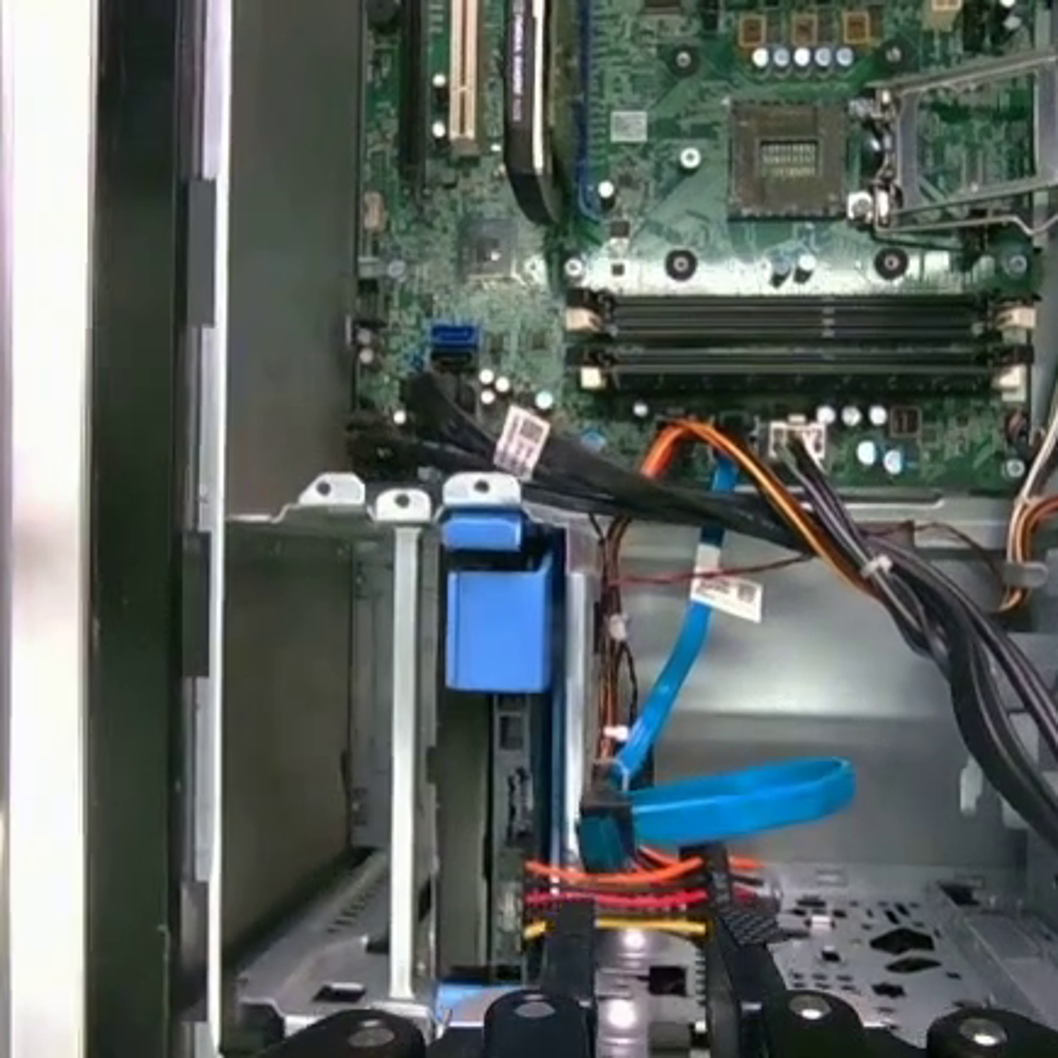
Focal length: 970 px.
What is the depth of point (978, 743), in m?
0.244
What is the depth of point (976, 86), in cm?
33.6
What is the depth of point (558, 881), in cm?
21.4
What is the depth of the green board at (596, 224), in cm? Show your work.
True size ~ 23.9 cm
Opposite edges: (363, 217), (1022, 237)
Size in pixels = sqrt((1022 - 363)**2 + (237 - 217)**2) = 659 px
Depth = focal length * true size / size in pixels = 970 * 23.9 / 659 = 35.2 cm
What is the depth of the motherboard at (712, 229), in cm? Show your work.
True size ~ 24.5 cm
Opposite edges: (360, 223), (1036, 236)
Size in pixels = sqrt((1036 - 360)**2 + (236 - 223)**2) = 676 px
Depth = focal length * true size / size in pixels = 970 * 24.5 / 676 = 35.2 cm
